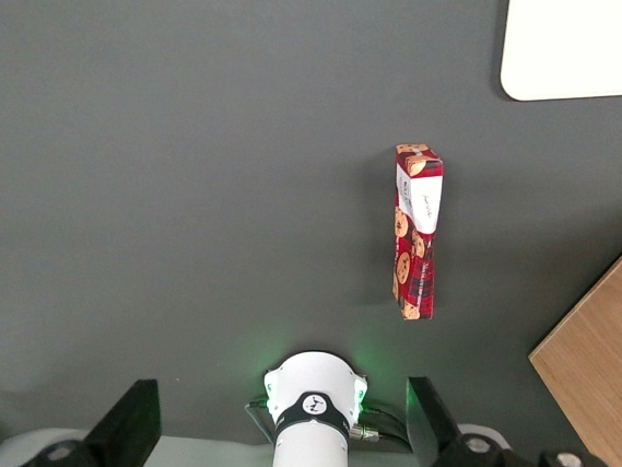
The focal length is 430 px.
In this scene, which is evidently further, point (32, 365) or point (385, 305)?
point (32, 365)

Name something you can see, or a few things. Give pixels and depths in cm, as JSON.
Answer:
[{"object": "cabinet", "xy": [605, 374], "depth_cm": 56.9}, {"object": "tray", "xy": [581, 36], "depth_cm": 52.1}, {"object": "red cookie box", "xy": [418, 230], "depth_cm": 55.6}]

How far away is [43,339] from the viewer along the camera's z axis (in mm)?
781

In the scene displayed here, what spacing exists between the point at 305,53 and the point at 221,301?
1.361 ft

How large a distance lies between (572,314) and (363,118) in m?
0.460

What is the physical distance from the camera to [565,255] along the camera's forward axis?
2.128ft

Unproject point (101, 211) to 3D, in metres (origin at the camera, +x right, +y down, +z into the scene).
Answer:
(-0.328, -0.034, 0.662)

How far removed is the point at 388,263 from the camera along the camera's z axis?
67.3 centimetres

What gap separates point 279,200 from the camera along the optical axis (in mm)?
637

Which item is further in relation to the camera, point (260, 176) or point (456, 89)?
point (260, 176)

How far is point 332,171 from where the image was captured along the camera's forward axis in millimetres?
614

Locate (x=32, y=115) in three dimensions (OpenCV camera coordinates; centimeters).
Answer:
(-39.6, -16.8, 60.3)

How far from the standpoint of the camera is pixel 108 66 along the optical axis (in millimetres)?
569

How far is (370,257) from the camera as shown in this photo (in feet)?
2.200

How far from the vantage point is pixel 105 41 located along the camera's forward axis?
556 mm

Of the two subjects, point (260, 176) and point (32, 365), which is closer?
point (260, 176)

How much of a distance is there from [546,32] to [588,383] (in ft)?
1.552

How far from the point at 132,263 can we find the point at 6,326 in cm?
30.4
